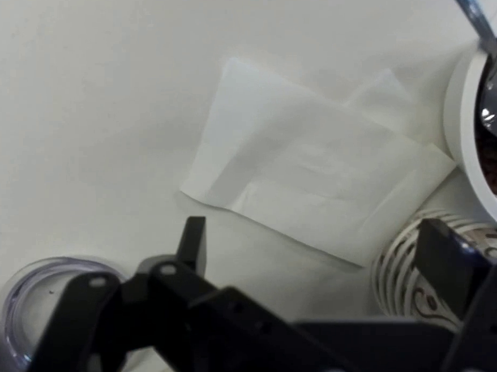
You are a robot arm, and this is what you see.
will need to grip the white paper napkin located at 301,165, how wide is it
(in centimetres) 8.6
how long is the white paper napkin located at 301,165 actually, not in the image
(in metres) 0.141
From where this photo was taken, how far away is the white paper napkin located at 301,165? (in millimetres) 242
